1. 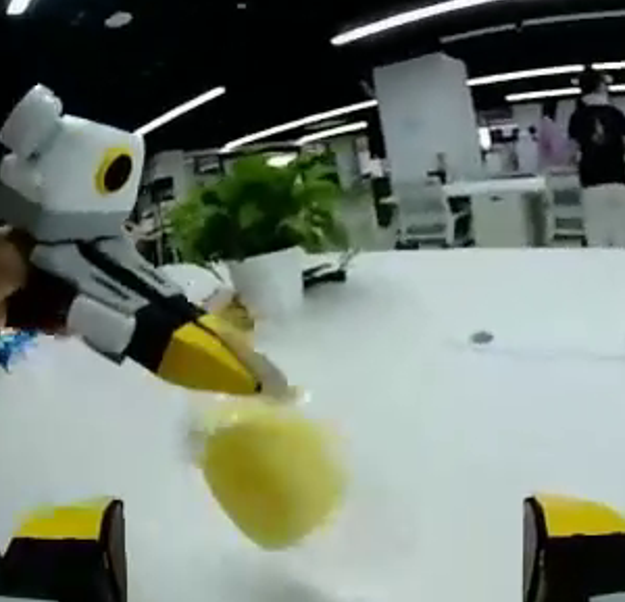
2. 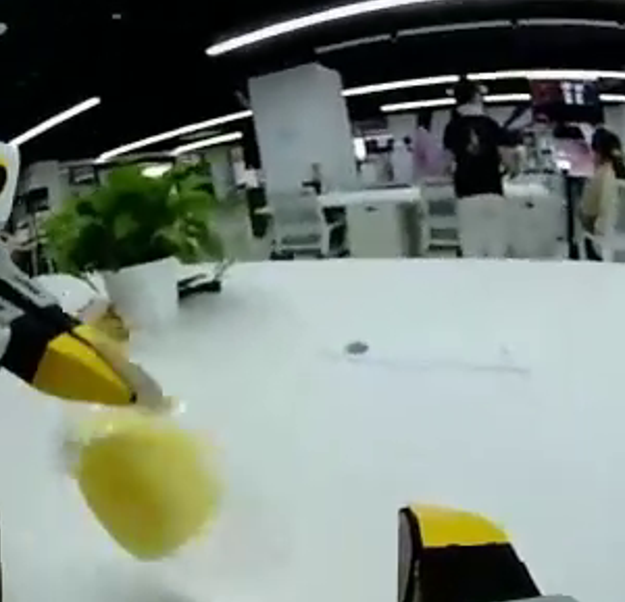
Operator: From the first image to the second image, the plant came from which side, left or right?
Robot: right
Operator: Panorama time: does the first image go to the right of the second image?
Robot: no
